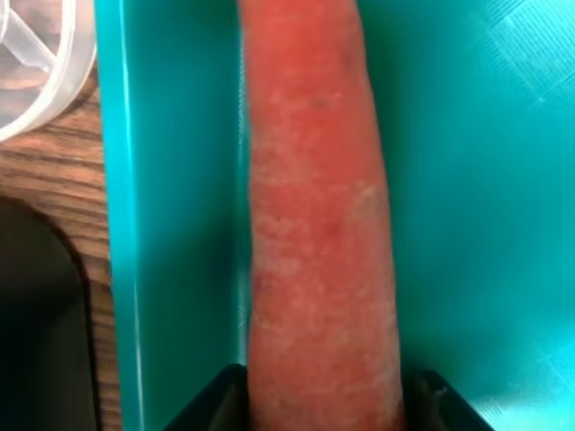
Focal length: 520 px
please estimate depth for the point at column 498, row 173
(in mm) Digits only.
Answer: 81
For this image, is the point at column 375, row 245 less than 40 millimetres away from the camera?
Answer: no
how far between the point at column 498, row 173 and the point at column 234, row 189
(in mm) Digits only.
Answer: 45
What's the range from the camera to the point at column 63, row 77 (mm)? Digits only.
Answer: 81
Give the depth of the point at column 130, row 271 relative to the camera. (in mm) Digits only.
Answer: 85
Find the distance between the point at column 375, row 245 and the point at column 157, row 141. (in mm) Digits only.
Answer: 36
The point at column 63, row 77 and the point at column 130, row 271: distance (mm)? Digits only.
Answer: 31
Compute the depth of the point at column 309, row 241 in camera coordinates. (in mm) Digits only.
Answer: 74
